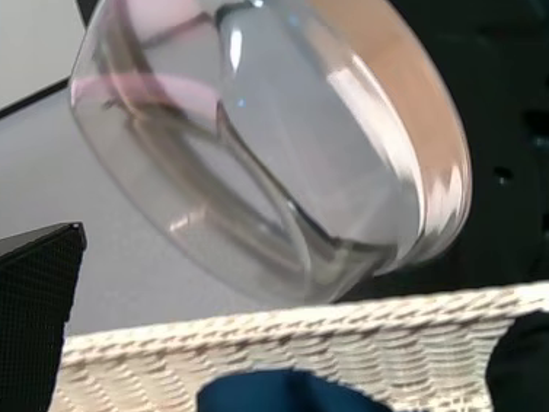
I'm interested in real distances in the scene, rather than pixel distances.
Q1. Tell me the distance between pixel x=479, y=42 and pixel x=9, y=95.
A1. roughly 189.4 cm

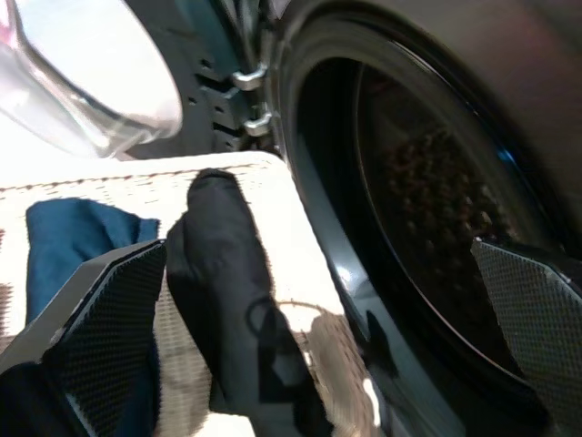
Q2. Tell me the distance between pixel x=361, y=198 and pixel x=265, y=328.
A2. roughly 18.9 cm

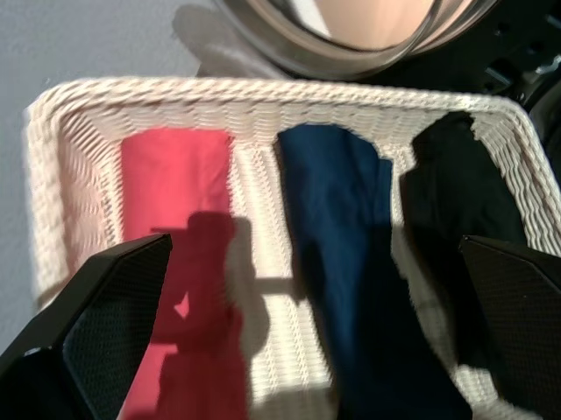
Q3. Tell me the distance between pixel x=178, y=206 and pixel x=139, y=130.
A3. roughly 7.0 cm

